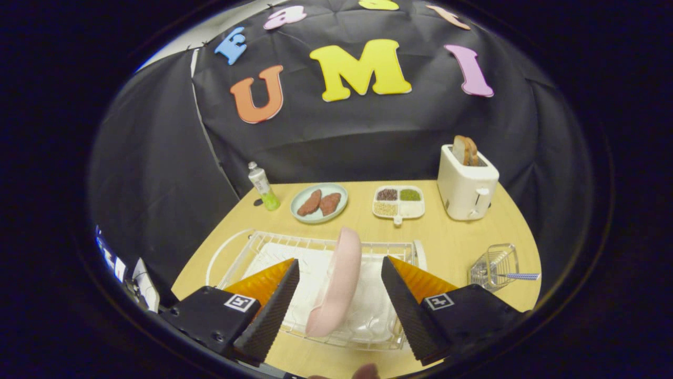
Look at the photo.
Checking: how far is the surface at x=316, y=251 from the surface at x=339, y=146? Give it in millimeters.
497

Distance from camera: which is greater, the surface at x=251, y=244 or the surface at x=313, y=210?
surface at x=313, y=210

Give me the depth of the surface at x=312, y=241. Give it in millimeters.
375

The surface at x=394, y=230 — depth? Give it in millimeters.
445

Could you tell me how far apart the surface at x=394, y=230 and the surface at x=312, y=241 really are? Give it in millimeters.
225

what is distance of the surface at x=316, y=251 to the camera
Give it in millimeters.
406

quick check: the surface at x=469, y=145 or the surface at x=339, y=146 closer to cam?
surface at x=469, y=145

Next, the distance between the surface at x=313, y=210 and the surface at x=469, y=145. Give it in millimeters.
562

